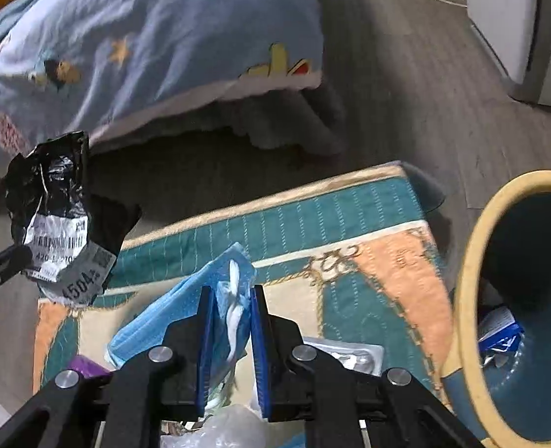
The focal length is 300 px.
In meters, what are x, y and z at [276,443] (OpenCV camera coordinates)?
(0.008, 0.183, 0.207)

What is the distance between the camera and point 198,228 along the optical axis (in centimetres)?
32.3

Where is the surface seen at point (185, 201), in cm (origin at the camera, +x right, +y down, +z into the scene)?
(-20.2, -5.1, 66.3)

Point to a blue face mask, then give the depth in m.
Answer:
(177,302), 0.125 m

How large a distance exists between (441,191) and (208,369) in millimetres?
424

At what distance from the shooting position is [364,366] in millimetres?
213

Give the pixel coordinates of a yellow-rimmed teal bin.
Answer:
(542, 315)

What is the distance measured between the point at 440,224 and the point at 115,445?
1.812 feet

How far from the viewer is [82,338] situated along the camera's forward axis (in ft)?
0.996

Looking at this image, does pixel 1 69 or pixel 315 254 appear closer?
pixel 315 254

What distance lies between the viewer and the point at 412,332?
0.723 feet

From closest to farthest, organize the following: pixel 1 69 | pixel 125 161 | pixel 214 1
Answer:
pixel 214 1 < pixel 1 69 < pixel 125 161

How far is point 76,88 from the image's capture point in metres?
0.418

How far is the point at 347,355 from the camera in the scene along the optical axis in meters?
0.218

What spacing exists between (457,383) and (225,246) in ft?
0.821

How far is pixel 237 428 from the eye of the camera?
0.599 ft

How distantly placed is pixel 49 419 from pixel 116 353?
89 mm

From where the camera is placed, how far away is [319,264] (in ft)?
0.889

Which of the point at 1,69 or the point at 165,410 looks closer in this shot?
the point at 165,410
